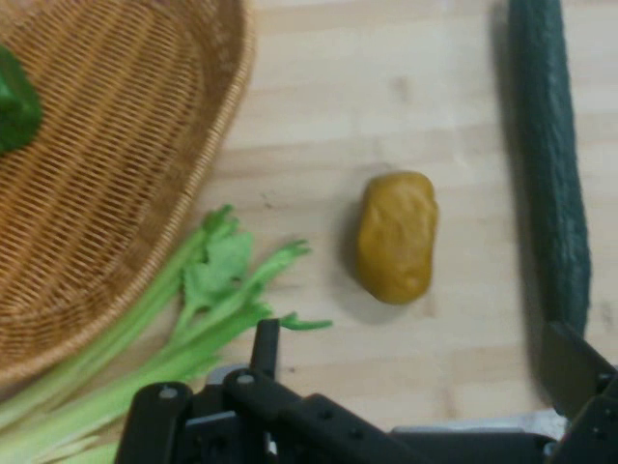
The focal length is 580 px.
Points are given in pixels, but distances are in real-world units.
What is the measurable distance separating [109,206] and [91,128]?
2.55 inches

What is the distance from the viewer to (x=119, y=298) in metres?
0.351

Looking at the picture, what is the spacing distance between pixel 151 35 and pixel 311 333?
0.264 metres

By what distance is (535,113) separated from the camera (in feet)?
1.371

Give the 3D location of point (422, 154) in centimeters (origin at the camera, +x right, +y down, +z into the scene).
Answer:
(8.6, -5.9, 44.3)

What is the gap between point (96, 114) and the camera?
44.6 centimetres

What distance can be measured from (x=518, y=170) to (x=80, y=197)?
324 mm

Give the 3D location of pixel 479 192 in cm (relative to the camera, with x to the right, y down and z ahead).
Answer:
(12.6, -2.9, 43.5)

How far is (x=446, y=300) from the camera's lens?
0.415 meters

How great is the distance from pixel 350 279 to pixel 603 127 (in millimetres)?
229

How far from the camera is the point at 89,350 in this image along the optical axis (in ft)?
1.269

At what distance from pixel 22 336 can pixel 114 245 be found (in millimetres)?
85

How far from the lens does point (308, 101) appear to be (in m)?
0.453

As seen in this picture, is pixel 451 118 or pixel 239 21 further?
pixel 451 118

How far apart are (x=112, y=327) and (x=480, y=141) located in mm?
297

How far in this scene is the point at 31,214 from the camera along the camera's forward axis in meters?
0.423

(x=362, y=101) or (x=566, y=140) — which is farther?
(x=362, y=101)

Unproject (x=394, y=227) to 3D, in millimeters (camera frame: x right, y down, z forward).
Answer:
(55, -2, 379)

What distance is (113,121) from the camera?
1.457ft

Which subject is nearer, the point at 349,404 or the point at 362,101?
the point at 349,404

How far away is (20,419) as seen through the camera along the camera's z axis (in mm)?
377
